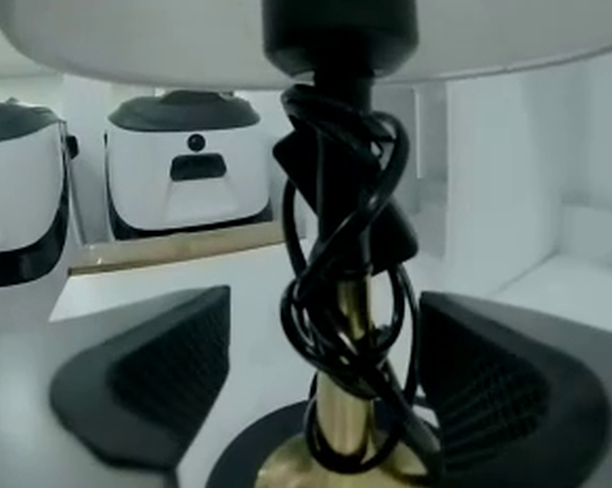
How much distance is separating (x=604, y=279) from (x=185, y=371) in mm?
411

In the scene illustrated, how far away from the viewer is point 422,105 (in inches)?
20.29

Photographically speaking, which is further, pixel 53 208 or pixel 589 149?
pixel 53 208

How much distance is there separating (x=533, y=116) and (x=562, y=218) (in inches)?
6.02

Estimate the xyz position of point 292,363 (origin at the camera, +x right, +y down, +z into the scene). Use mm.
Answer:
(-12, 100, 275)

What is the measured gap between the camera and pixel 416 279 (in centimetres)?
38.5

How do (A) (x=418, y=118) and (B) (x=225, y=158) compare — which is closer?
(A) (x=418, y=118)

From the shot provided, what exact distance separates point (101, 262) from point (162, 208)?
0.28 metres

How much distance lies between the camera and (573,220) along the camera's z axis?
32.7 cm

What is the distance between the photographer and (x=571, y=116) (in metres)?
0.30

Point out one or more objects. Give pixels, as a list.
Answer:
- black cord [340, 218]

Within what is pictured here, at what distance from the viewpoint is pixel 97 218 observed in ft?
4.32

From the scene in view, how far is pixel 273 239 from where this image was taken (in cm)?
78.5

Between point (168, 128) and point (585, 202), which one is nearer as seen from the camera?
point (585, 202)

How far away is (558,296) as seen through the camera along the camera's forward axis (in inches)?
11.27

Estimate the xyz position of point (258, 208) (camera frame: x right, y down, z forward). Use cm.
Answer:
(-15.4, -11.2, 103.9)

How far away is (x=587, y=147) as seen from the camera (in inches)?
11.79
